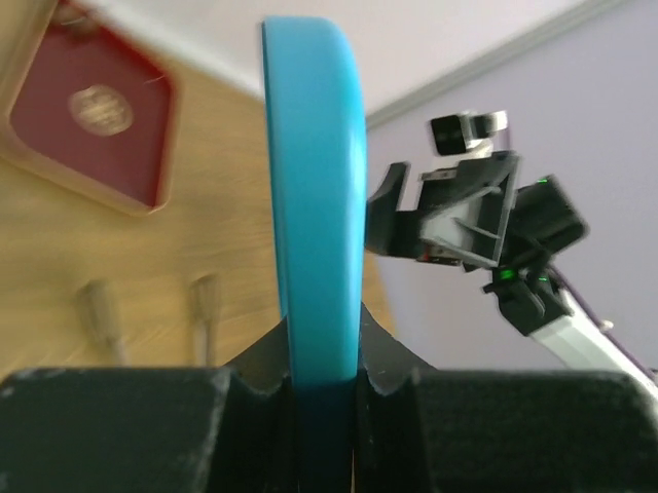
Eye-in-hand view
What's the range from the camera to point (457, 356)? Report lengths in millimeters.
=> Approx. 955 millimeters
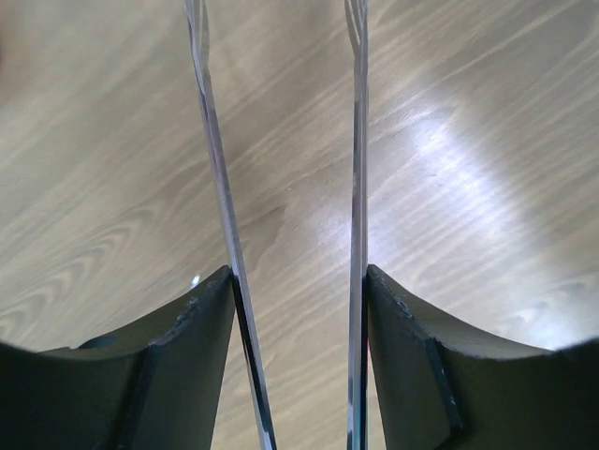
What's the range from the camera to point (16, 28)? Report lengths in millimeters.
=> Approx. 237 millimeters
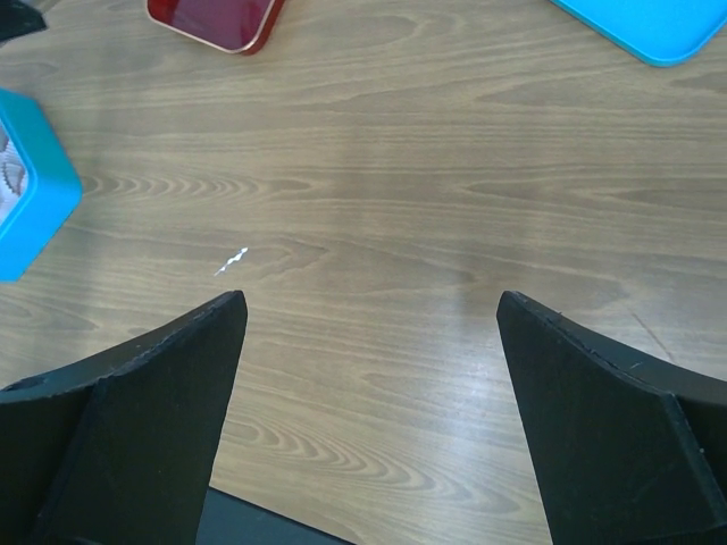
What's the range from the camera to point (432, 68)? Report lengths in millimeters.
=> Approx. 384 millimeters
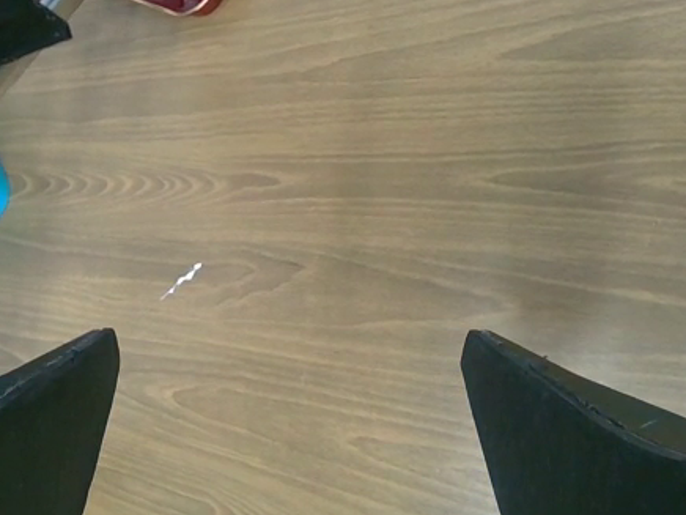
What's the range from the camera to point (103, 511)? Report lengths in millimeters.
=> Approx. 506 millimeters
